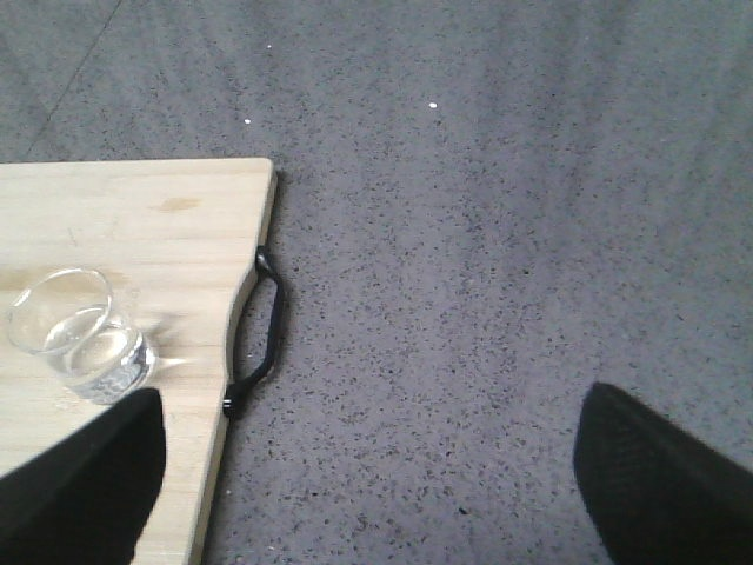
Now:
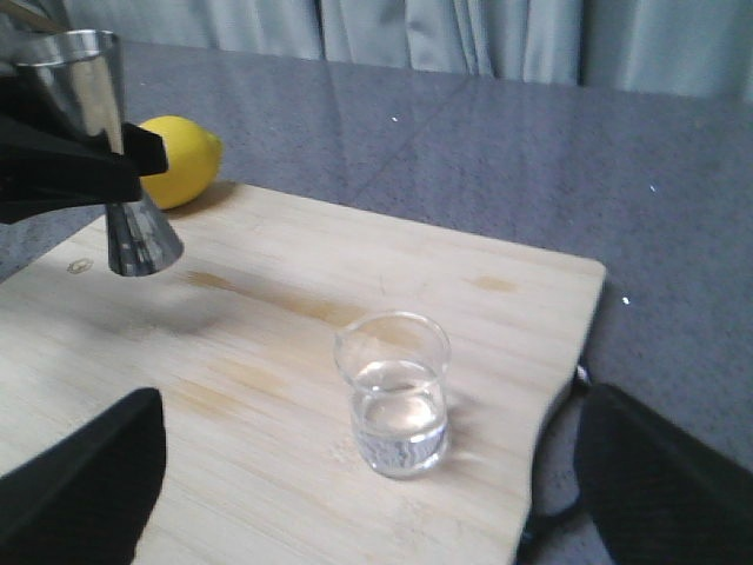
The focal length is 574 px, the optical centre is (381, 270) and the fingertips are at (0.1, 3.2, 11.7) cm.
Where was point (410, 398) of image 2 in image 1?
[105, 336]
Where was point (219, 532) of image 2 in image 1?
out of view
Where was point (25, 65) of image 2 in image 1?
out of view
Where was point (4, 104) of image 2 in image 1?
out of view
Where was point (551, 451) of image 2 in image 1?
[249, 328]
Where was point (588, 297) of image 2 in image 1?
[260, 192]
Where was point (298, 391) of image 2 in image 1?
[6, 366]
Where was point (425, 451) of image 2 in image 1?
[133, 372]
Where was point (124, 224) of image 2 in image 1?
out of view
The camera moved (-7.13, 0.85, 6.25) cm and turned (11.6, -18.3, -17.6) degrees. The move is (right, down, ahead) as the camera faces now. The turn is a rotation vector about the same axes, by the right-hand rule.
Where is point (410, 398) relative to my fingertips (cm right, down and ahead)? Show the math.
Same point in image 1: (105, 336)
Lens distortion: small
Corrected for the turn = (105, 336) rotated by (-11.6, 18.3, 17.6) degrees = (277, 389)
Disparity in x = 277 - 410 = -133 px
Pixels from centre = 277 - 381 = -104 px
Depth = (focal length · move right - pixels from centre · move ahead) / disparity = (574 · (-7.13) - (-104) · 6.25) / (-133) = (-4092.62 - (-650)) / (-133) = -3442.62 / (-133) = 25.9 cm
Right of the camera = (x - centre x) · depth / focal length = (410 - 381) · 25.9 / 574 = 1.3 cm
Down from the camera = (y - centre y) · depth / focal length = (398 - 270) · 25.9 / 574 = 5.8 cm
Offset = (right, down, depth) - fingertips = (1.3, 5.8, 25.9) - (0.1, 3.2, 11.7) = (1.2, 2.6, 14.2) cm
Between the fingers? no
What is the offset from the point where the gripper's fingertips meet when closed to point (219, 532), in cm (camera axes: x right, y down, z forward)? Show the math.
Same point in image 1: out of view, so can't triangulate
Depth ≈ 24.6 cm
Right of the camera ≈ -6.8 cm
Down from the camera ≈ 11.1 cm
Offset = (right, down, depth) - fingertips = (-6.8, 11.1, 24.6) - (0.1, 3.2, 11.7) = (-6.9, 7.9, 12.9) cm
Between the fingers? no
